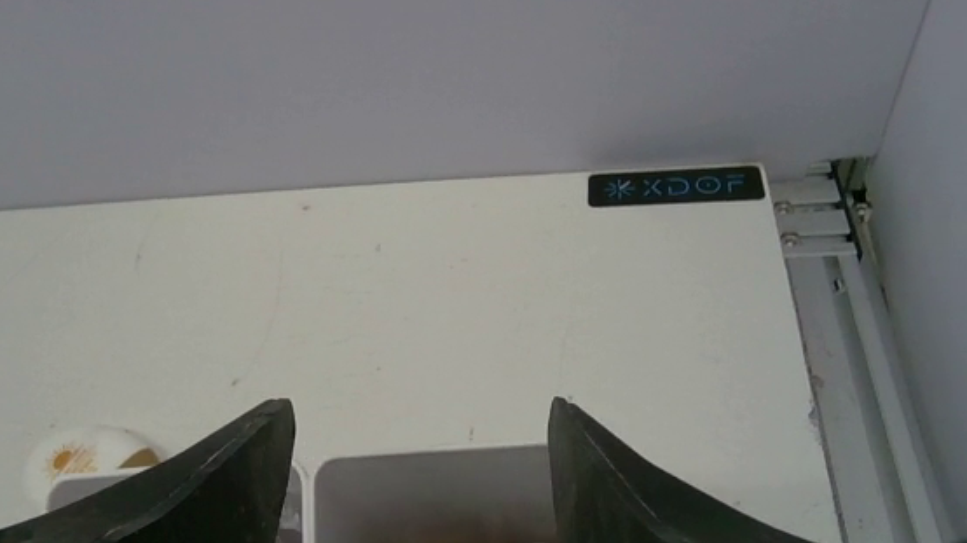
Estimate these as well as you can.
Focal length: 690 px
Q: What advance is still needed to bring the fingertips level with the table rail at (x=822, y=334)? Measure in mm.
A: 163 mm.
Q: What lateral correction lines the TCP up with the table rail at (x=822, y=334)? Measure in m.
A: Best guess: 0.214 m to the right.
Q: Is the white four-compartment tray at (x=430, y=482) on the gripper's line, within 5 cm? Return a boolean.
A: False
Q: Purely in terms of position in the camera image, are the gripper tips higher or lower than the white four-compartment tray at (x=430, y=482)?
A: In the camera image, the gripper tips appear higher than the white four-compartment tray at (x=430, y=482).
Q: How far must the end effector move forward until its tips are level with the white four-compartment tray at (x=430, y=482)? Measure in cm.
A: The white four-compartment tray at (x=430, y=482) is 2.1 cm ahead.
